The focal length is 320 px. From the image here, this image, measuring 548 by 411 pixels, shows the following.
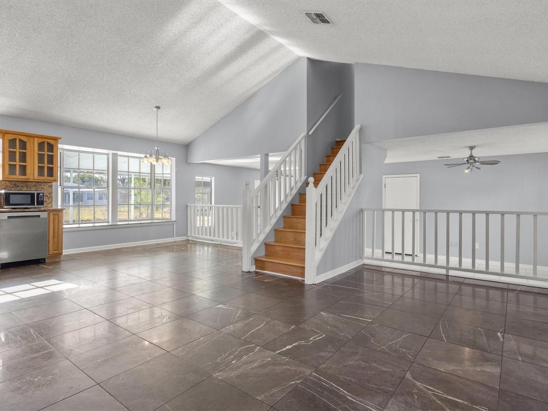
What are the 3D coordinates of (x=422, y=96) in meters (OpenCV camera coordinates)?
(2.16, -1.58, 4.70)

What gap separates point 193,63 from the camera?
209 inches

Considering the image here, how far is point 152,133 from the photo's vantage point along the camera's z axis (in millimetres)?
7488

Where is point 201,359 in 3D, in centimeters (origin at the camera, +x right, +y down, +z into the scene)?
(-49, 104, 220)

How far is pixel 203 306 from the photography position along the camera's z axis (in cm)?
328

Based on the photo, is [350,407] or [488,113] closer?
[350,407]

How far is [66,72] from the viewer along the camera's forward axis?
477 centimetres

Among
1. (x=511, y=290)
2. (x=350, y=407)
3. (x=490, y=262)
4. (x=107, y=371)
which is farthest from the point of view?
(x=490, y=262)

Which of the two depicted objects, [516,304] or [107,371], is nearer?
[107,371]

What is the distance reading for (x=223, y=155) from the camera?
7503mm

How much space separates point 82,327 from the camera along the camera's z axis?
2771 mm

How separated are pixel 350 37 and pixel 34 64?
4.23 m

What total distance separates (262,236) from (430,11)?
348 cm

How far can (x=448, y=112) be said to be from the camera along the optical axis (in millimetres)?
4475

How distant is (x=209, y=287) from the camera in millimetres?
4012

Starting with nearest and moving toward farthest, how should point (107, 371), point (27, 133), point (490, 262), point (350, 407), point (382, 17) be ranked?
point (350, 407), point (107, 371), point (382, 17), point (27, 133), point (490, 262)

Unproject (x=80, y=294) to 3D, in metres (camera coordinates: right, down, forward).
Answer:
(-2.21, 1.02, 3.72)

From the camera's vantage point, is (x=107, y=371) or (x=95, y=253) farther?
(x=95, y=253)

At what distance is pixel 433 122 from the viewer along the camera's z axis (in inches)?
182

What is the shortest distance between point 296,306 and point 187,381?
155 centimetres

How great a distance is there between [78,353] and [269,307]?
1640mm

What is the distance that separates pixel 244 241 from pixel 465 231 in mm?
5468

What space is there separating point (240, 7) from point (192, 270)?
3.75 metres
